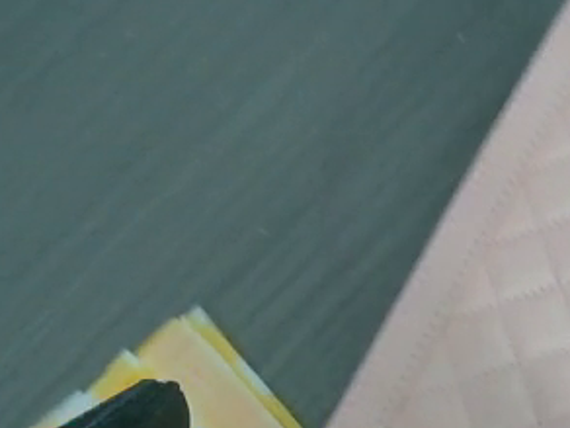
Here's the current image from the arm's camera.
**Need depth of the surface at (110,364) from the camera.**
17 inches

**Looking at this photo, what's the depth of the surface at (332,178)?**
17 inches

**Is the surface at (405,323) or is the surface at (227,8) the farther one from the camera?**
the surface at (227,8)

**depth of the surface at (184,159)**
18 inches

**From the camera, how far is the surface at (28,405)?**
17 inches

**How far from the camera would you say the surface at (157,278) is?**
17 inches

